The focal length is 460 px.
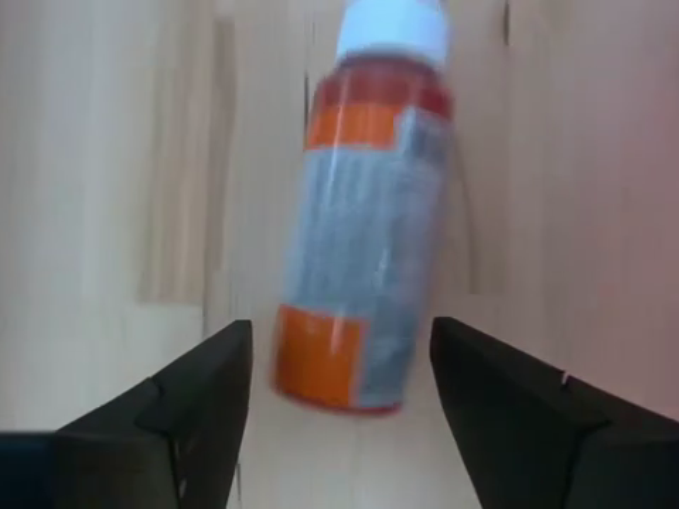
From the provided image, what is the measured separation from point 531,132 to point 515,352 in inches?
2.67

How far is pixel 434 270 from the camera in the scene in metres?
0.129

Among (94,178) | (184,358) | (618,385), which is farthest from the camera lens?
(94,178)

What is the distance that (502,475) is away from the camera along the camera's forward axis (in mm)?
78

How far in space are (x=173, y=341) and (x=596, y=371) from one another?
0.388 feet

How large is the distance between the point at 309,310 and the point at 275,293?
0.126ft

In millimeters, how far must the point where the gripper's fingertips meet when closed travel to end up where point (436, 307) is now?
31

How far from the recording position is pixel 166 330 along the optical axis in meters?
0.138

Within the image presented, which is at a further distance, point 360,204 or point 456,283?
point 456,283

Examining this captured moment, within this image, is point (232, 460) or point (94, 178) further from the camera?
point (94, 178)

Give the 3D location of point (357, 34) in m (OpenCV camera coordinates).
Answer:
(0.004, -0.050, 0.105)

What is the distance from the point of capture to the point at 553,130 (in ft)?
0.416

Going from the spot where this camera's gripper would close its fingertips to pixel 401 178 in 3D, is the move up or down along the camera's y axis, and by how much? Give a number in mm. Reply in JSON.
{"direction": "up", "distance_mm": 36}

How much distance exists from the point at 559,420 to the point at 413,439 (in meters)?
0.070

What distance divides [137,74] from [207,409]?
12.1cm

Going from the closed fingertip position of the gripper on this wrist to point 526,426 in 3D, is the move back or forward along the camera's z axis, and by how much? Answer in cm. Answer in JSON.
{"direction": "back", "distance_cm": 3.9}

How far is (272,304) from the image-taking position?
0.134 meters

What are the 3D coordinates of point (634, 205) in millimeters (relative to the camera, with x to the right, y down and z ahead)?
(76, -13, 123)

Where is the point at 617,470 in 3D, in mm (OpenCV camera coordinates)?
(32, 25, 54)

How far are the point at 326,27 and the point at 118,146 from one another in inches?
2.98

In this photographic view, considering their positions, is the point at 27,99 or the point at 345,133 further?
the point at 27,99

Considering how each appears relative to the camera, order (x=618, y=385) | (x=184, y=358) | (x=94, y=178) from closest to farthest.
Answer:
1. (x=184, y=358)
2. (x=618, y=385)
3. (x=94, y=178)

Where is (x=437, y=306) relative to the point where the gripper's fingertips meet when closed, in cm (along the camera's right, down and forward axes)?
(2.5, -0.6, 1.8)

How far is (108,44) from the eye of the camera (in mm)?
147

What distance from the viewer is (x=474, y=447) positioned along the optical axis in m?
0.087

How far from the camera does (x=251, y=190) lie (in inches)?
5.41

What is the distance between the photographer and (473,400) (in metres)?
0.087
